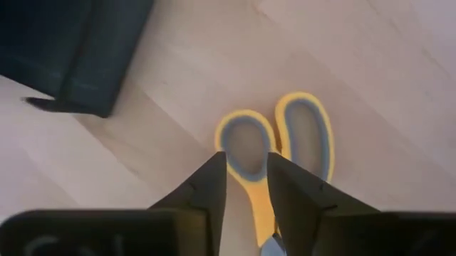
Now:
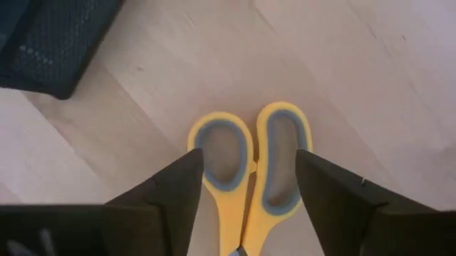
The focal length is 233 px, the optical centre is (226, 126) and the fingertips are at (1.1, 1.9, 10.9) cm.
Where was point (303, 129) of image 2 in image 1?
[320, 114]
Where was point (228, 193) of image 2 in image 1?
[257, 183]
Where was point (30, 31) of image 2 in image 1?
[77, 66]
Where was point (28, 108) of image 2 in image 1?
[78, 128]
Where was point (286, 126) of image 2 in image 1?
[304, 113]
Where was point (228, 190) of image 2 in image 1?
[257, 180]
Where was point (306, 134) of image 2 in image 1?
[323, 119]
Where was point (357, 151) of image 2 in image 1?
[378, 126]
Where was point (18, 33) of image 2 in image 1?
[70, 70]
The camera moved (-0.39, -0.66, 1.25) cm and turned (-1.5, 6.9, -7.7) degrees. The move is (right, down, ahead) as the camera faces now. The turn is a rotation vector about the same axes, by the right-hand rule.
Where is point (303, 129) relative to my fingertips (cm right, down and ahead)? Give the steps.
In image 1: (320, 114)
Lens distortion: small
With the camera's turn undone = (320, 114) rotated by (1.5, -6.9, 7.7) degrees = (290, 119)
Shift in x = 290 - 303 = -13 px
Pixels from centre = 290 - 226 = 64 px
Depth = (focal length · move right - pixels from centre · move ahead) / shift = (233 · (-0.39) - 64 · 1.25) / (-13) = (-90.87 - 80) / (-13) = -170.87 / (-13) = 13.1 cm
Right of the camera = (x - centre x) · depth / focal length = (303 - 226) · 13.1 / 233 = 4.3 cm
Down from the camera = (y - centre y) · depth / focal length = (129 - 126) · 13.1 / 233 = 0.2 cm
From the fingertips = (right, down, depth) - fingertips = (4.3, 0.2, 13.1) - (1.1, 1.9, 10.9) = (3.2, -1.7, 2.2) cm
Between the fingers? no
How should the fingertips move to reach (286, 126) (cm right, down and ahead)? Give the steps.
In image 1: (304, 113)
Lens distortion: small
With the camera's turn undone = (304, 113) rotated by (1.5, -6.9, 7.7) degrees = (275, 116)
Shift in x = 275 - 286 = -11 px
Pixels from centre = 275 - 226 = 49 px
Depth = (focal length · move right - pixels from centre · move ahead) / shift = (233 · (-0.39) - 49 · 1.25) / (-11) = (-90.87 - 61.25) / (-11) = -152.12 / (-11) = 13.8 cm
Right of the camera = (x - centre x) · depth / focal length = (286 - 226) · 13.8 / 233 = 3.6 cm
Down from the camera = (y - centre y) · depth / focal length = (126 - 126) · 13.8 / 233 = 0.0 cm
From the fingertips = (right, down, depth) - fingertips = (3.6, 0.0, 13.8) - (1.1, 1.9, 10.9) = (2.5, -1.9, 2.9) cm
Between the fingers? no
